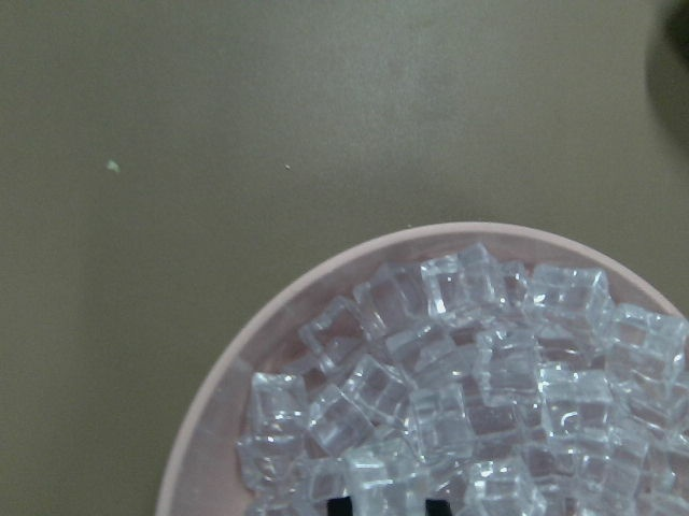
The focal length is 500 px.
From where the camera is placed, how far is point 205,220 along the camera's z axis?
24.8cm

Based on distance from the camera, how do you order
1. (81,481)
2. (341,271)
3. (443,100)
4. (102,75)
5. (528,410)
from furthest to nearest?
(443,100)
(102,75)
(81,481)
(528,410)
(341,271)

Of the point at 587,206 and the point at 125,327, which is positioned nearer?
the point at 125,327

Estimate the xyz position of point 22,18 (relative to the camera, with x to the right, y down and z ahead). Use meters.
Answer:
(-0.162, -0.119, 0.247)

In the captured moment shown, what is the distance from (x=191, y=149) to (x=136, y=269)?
0.065 m

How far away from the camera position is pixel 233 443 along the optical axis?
0.190m

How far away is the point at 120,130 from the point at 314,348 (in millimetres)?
149

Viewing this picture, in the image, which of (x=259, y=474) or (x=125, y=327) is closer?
(x=259, y=474)

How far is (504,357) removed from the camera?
189 millimetres

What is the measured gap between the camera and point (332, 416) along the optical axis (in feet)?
0.633

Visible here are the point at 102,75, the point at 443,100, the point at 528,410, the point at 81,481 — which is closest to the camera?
the point at 528,410

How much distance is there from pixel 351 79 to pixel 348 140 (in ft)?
0.112

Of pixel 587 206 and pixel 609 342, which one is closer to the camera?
pixel 609 342

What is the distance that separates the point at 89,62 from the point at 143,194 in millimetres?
72

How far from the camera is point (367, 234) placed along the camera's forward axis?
260 mm

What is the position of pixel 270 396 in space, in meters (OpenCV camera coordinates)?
(-0.029, 0.053, 0.189)

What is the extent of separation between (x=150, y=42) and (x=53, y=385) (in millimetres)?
175

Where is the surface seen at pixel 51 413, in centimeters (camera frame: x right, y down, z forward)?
(-13.6, 7.2, 22.8)

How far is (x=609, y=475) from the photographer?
18.3cm

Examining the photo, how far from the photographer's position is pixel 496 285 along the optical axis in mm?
181

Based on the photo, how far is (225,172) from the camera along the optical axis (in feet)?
0.829

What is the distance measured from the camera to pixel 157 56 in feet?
0.835

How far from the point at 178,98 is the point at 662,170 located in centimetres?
27.4
